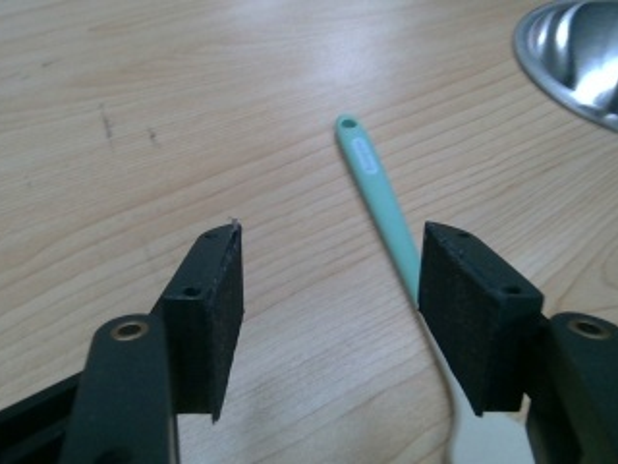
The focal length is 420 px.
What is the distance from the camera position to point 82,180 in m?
0.200

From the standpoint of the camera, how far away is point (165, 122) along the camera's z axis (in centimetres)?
22.4

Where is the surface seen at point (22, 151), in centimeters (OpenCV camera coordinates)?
(-14.9, -4.2, 21.0)

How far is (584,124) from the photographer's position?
0.232m

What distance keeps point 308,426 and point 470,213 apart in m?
0.118

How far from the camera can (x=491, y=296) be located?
0.074 metres

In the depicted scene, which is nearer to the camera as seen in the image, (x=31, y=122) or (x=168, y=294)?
(x=168, y=294)

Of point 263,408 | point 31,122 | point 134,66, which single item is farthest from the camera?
point 134,66

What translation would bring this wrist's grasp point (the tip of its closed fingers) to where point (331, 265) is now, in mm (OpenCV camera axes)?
(5, 7, 64)

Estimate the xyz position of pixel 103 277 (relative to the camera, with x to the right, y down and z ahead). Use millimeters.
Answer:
(-86, 19, 171)

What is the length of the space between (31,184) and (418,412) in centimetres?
20.0

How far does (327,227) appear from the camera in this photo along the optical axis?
7.43 inches

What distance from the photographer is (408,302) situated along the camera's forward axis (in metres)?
0.169

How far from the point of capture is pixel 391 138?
221mm

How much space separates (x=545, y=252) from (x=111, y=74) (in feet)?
0.827

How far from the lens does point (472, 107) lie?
0.238m

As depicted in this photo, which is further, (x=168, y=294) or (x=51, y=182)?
(x=51, y=182)

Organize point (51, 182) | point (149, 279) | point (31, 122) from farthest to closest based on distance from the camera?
point (31, 122)
point (51, 182)
point (149, 279)

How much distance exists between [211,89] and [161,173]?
0.217 feet

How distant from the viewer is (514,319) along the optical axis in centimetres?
7.3

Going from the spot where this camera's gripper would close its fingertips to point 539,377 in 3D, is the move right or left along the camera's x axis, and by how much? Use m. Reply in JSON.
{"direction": "right", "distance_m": 0.034}

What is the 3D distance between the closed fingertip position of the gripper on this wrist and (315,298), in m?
0.058

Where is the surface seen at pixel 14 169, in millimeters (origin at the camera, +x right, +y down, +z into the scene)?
(-149, -32, 203)

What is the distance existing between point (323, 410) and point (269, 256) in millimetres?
66

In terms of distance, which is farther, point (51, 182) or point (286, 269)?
point (51, 182)

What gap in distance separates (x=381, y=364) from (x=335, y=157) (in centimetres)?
10.4

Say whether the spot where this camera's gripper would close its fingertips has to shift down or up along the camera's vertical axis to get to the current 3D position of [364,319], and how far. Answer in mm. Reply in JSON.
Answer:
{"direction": "down", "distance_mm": 27}
